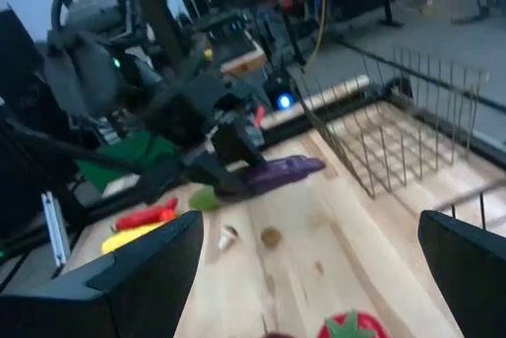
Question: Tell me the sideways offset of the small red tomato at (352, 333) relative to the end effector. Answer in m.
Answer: Maybe 0.040 meters right.

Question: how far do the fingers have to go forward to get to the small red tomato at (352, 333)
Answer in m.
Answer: The small red tomato at (352, 333) is 0.096 meters ahead.

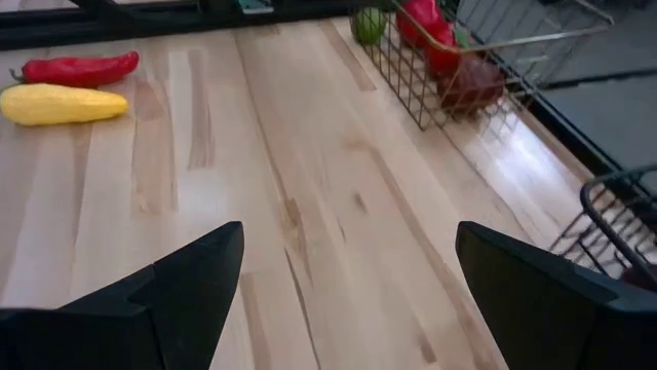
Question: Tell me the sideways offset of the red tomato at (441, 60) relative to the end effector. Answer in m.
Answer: Maybe 0.138 meters right.

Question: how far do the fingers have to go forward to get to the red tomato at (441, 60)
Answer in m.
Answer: The red tomato at (441, 60) is 0.368 meters ahead.

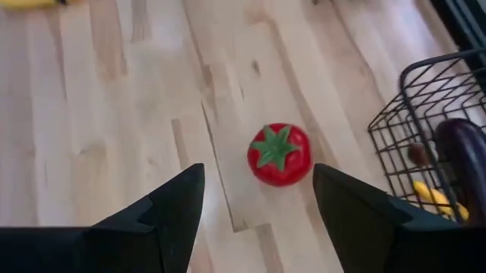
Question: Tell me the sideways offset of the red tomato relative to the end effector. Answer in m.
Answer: Maybe 0.025 meters right.

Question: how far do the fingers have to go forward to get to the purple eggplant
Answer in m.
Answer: The purple eggplant is 0.159 meters ahead.

